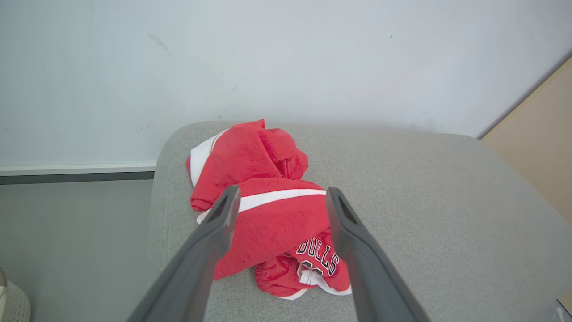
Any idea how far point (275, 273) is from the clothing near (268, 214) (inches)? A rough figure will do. Approx. 3 inches.
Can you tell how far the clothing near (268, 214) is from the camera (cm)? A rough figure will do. Approx. 21 centimeters.
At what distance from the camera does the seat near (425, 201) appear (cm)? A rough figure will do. Approx. 43 centimeters.
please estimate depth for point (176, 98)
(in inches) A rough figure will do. Approx. 20 inches.
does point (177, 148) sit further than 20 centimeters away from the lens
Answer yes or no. Yes.
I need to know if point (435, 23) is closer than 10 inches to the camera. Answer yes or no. No.
